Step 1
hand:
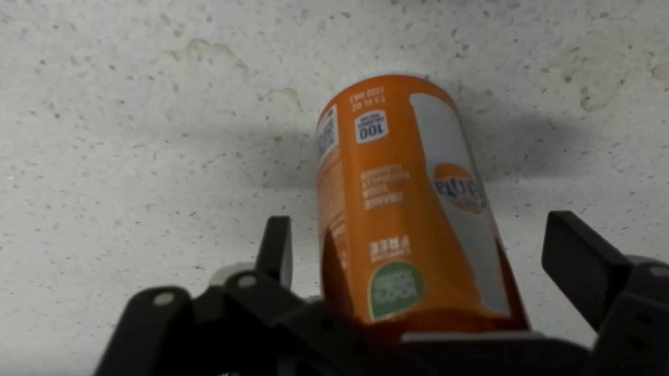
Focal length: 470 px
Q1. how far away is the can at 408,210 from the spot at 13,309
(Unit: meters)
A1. 0.282 meters

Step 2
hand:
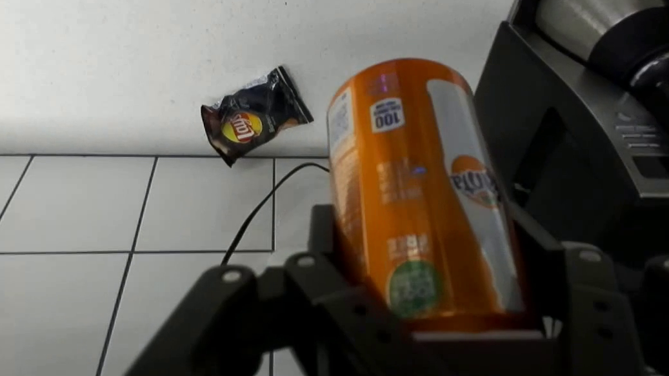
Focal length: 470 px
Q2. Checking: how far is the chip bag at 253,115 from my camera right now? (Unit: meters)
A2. Around 0.719 meters.

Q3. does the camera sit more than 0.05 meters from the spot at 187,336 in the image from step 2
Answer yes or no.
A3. Yes.

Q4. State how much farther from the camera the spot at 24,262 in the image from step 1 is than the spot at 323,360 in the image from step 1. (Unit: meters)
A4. The spot at 24,262 in the image from step 1 sits 0.171 meters further back.

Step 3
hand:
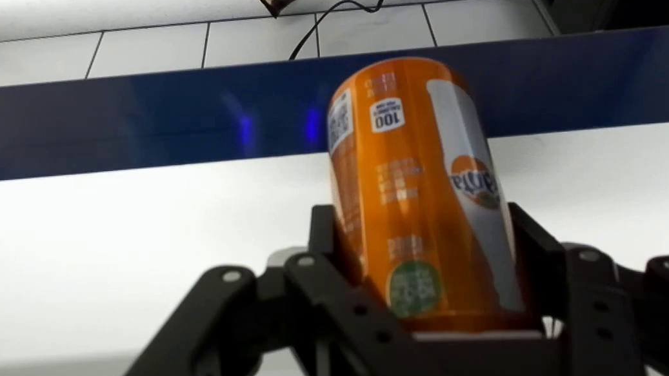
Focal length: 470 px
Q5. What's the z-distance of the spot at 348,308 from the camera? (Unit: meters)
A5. Estimated at 0.094 meters.

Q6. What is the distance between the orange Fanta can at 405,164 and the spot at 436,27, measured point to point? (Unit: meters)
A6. Around 0.792 meters.

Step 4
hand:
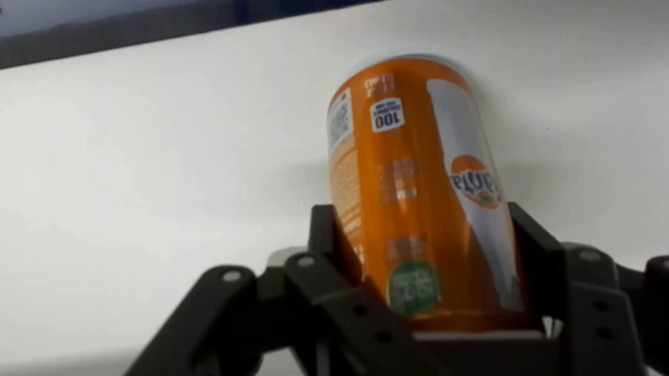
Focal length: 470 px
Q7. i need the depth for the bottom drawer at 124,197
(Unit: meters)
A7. Maybe 0.217 meters.

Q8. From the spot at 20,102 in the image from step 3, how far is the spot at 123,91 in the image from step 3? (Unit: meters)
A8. Best guess: 0.056 meters.

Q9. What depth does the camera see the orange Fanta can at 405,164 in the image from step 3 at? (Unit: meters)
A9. Somewhere near 0.140 meters.

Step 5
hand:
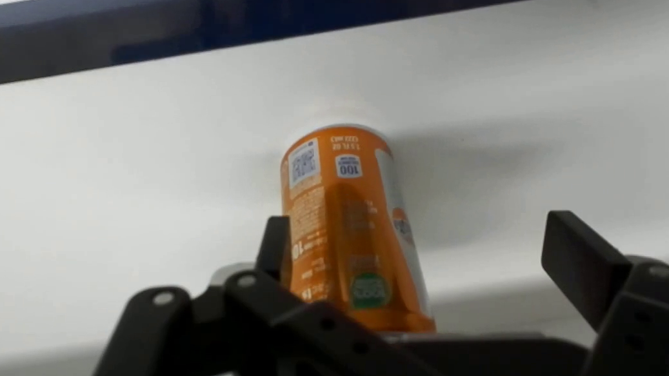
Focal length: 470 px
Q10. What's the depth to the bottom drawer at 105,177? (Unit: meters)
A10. It's roughly 0.228 meters from the lens.

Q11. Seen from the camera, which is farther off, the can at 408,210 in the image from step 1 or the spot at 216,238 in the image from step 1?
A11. Looks like the spot at 216,238 in the image from step 1.

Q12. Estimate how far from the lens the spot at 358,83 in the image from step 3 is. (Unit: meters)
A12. The spot at 358,83 in the image from step 3 sits about 0.167 meters away.

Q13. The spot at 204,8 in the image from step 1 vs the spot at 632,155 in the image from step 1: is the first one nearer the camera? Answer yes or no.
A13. Yes.

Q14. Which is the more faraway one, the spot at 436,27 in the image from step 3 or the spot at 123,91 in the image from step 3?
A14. The spot at 436,27 in the image from step 3, it's more distant.

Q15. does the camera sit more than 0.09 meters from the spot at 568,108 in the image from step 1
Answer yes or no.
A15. Yes.

